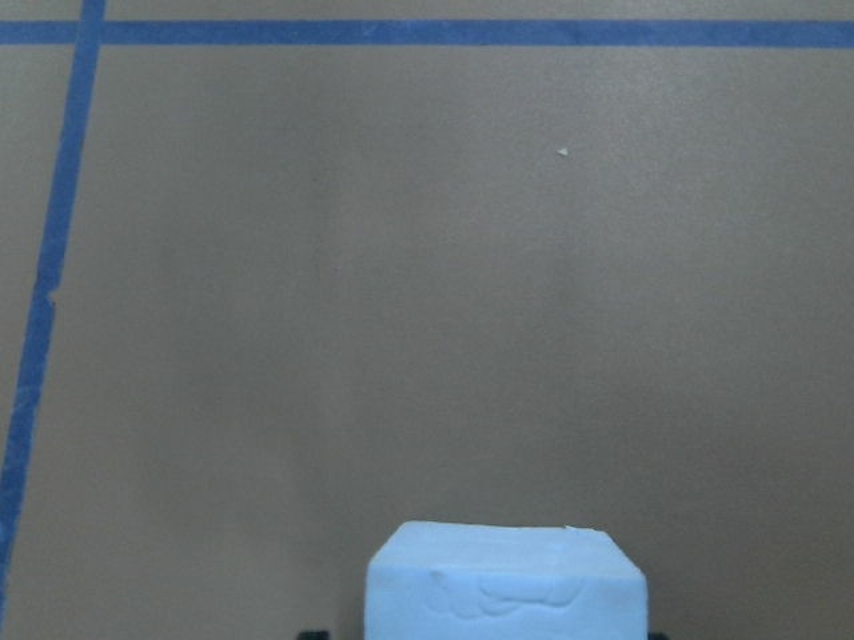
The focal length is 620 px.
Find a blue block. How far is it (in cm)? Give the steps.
Position in the image: (443, 580)
Edges: (367, 580), (645, 580)
Apparent size = 645 - 367 = 278 px
Real size ≈ 6.3 cm
Distance from the camera = focal length × real size / apparent size = 620 × 6.3 / 278 = 14.1 cm
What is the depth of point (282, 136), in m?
0.219
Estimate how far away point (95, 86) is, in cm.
23.0
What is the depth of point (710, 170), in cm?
20.3
